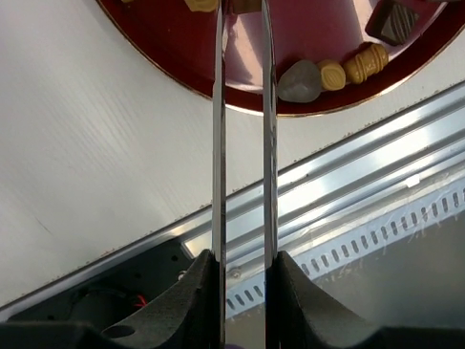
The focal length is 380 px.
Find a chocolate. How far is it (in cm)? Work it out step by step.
Position in the image: (392, 20)
Endpoints: (373, 13), (410, 32)
Span in pixels = sqrt((410 - 373)^2 + (32 - 13)^2) = 42 px
Actual span: about 3.0 cm
Distance = focal length * actual span / span in pixels = 380 * 3.0 / 42 = 27.1 cm
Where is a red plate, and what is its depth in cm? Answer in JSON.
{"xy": [319, 18], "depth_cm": 27.3}
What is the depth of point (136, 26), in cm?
25.2
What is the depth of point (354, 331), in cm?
7.3
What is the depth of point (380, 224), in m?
0.377
